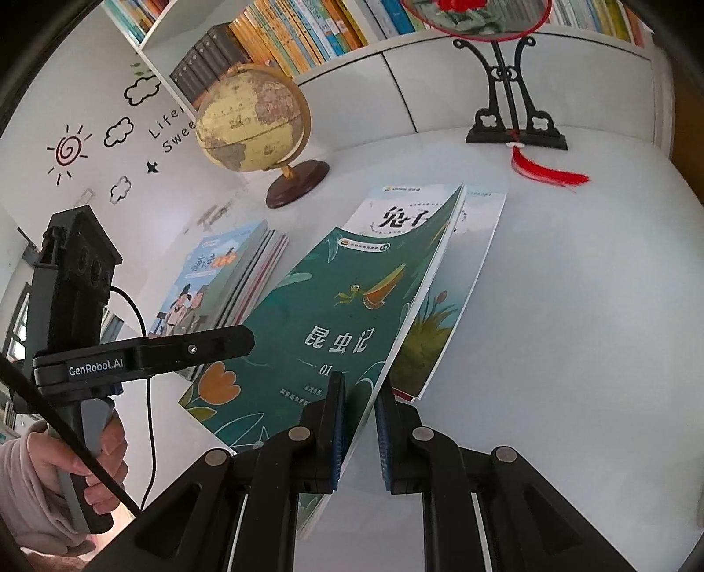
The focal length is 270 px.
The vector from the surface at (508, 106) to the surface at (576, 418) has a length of 39.0 cm.
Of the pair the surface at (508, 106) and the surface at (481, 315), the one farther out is the surface at (508, 106).
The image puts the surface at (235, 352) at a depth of 14.6 cm.
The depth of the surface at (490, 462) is 6.5 cm.
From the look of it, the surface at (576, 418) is 11.8 cm from the camera.
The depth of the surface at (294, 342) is 18.9 cm.
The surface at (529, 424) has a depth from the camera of 13.3 cm.
